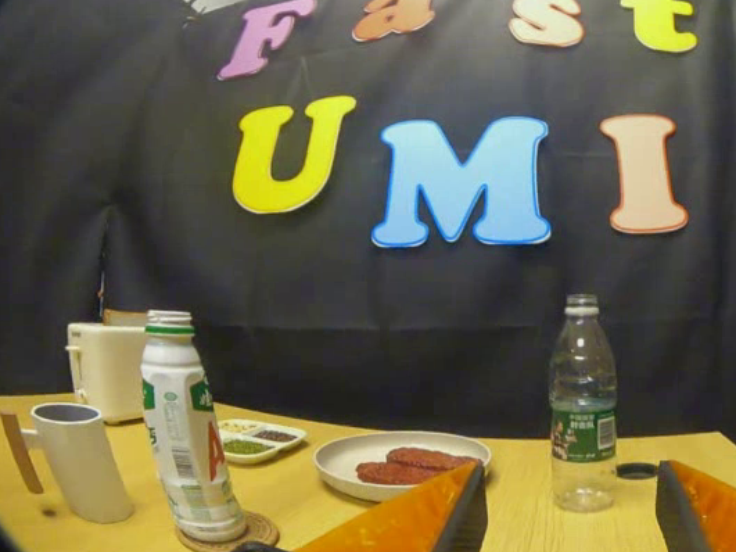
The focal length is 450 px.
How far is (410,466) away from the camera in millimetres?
423

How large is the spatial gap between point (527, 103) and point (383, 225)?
0.44 meters

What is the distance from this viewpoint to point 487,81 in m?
0.95

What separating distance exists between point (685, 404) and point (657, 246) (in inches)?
14.70

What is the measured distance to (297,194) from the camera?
106.1 cm

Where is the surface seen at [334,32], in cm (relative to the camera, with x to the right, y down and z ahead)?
(-18.5, -78.4, 116.4)

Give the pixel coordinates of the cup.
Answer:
[79,459]

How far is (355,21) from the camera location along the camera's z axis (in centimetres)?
115.0

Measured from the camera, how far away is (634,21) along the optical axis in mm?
860

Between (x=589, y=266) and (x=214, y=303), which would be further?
(x=214, y=303)

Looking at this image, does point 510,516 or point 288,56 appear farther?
point 288,56

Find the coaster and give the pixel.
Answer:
(229, 536)

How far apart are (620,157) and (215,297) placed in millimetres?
1008

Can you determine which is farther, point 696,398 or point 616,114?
point 616,114

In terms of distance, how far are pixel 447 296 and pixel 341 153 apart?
0.46m

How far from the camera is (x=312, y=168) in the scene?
3.481ft

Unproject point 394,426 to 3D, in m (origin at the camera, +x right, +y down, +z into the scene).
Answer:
(0.034, 0.342, 0.884)

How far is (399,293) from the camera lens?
918mm

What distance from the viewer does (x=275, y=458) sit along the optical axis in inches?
21.72
